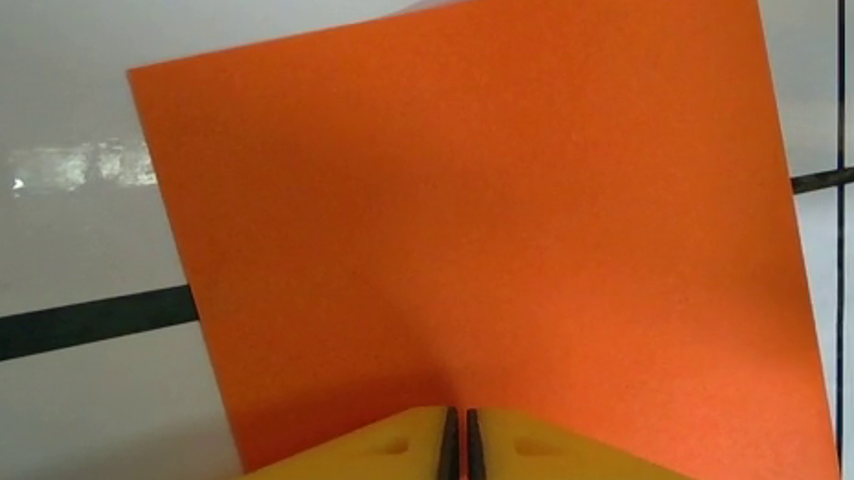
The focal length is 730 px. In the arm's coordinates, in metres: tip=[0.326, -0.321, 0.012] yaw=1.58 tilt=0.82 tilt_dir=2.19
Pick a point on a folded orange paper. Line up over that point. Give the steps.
Folded orange paper: pixel (474, 208)
Going straight down, the gripper lands at: (438, 429)
Offset right in the image ≈ 0.003 m
Offset up in the image ≈ 0.030 m
Image right, in the arm's axes = (cos(yaw), sin(yaw)) = (cos(1.58), sin(1.58)) = (-0.009, 1.000)
Image up, in the arm's axes = (-sin(yaw), cos(yaw)) = (-1.000, -0.009)
Move = offset right * image right + offset up * image up = 0.003 * (-0.009, 1.000) + 0.030 * (-1.000, -0.009) = (-0.030, 0.003) m
Goal = tip + move = (0.326, -0.321) + (-0.030, 0.003) = (0.296, -0.318) m
Distance to move = sqrt((-0.030)^2 + 0.003^2) = 0.030 m
Already lined up (within 0.02 m)? 0.030 >= 0.02, so no
